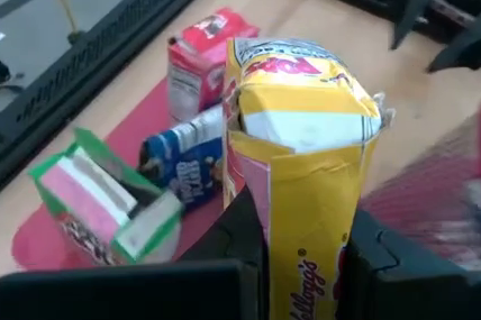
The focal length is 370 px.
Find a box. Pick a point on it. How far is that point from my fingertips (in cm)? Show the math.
Where the fingertips would meet: pixel (289, 193), depth: about 11.0 cm
Box: pixel (197, 47), depth: about 26.5 cm
Forward = object depth - fingertip depth = 26.5 - 11.0 = 15.5 cm
Right of the fingertips: about -5.3 cm
Down from the fingertips: about -7.9 cm
Total distance = sqrt(forward^2 + right^2 + down^2) = sqrt(15.5^2 + (-5.3)^2 + (-7.9)^2) = 18.2 cm
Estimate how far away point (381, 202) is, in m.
0.272
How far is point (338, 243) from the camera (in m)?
0.066
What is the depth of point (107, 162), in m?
0.192
